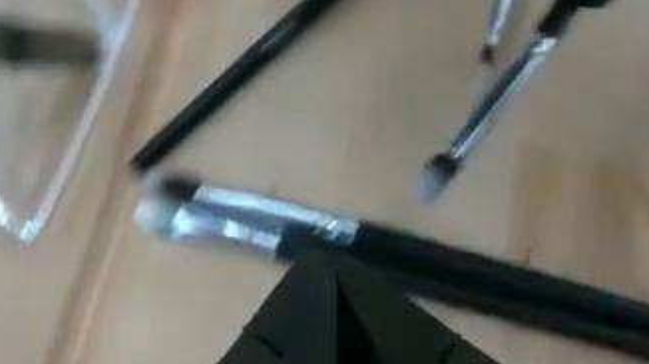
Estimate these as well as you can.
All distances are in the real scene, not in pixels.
distance from pixel x=76, y=327 to pixel x=600, y=174:
5.3 inches
estimated depth of pixel x=255, y=277:
6.2 inches
relative depth pixel x=371, y=68 wrt pixel x=76, y=327:
1.1 inches
straight-line distance pixel x=528, y=205 to pixel x=255, y=277:
2.8 inches
line length pixel x=371, y=68 to pixel x=562, y=237:
2.6 inches
